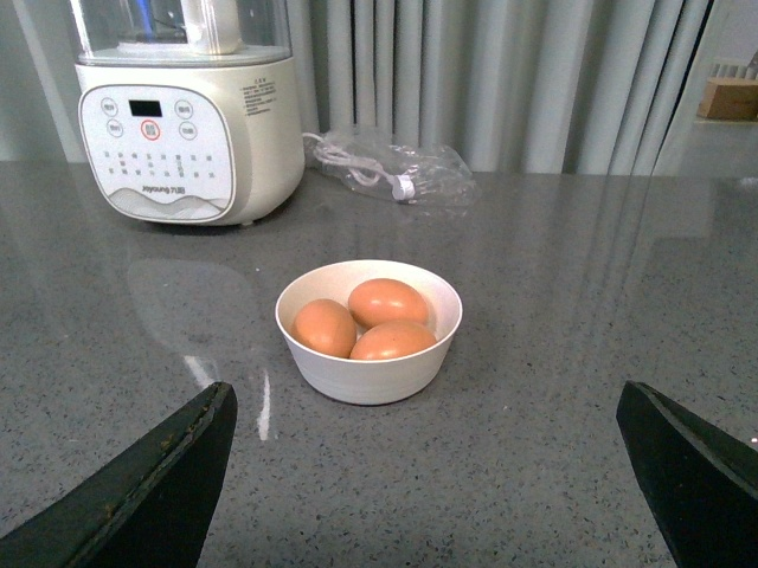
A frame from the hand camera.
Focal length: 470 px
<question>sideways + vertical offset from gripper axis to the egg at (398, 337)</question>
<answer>0.2 centimeters right, then 9.2 centimeters down</answer>
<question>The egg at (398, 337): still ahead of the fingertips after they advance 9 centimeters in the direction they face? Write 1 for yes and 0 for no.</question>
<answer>1</answer>
